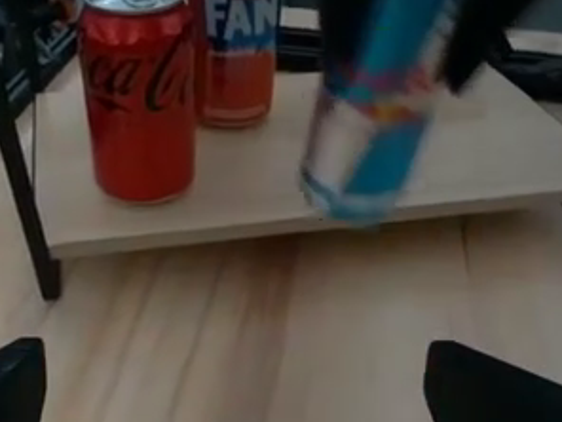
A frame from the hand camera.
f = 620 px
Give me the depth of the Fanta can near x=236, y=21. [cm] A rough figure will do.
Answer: About 42 cm
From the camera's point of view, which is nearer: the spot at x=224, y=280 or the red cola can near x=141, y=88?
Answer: The red cola can near x=141, y=88
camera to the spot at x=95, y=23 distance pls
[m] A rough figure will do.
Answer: About 0.32 m
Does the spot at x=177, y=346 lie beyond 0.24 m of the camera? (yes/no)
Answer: Yes
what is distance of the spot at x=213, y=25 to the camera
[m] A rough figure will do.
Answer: About 0.42 m
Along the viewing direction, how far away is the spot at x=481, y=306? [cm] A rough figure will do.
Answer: About 41 cm
